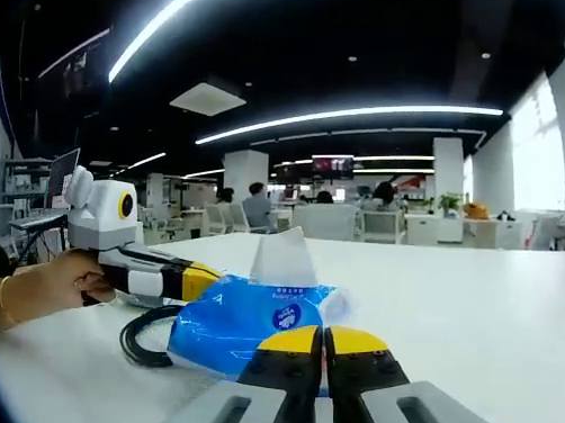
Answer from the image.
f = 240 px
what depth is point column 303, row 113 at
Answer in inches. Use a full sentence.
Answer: The estimated depth of point column 303, row 113 from the camera is 178 inches.
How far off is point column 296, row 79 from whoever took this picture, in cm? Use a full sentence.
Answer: Point column 296, row 79 sits 330 centimetres from the camera.
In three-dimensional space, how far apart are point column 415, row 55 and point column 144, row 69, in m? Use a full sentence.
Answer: A straight line from point column 415, row 55 to point column 144, row 69 would be 3.70 metres long.
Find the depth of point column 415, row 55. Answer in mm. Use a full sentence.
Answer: In camera coordinates, point column 415, row 55 has a depth of 2287 millimetres.
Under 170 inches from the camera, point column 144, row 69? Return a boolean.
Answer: true
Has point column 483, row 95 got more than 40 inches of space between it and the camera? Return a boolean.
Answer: true
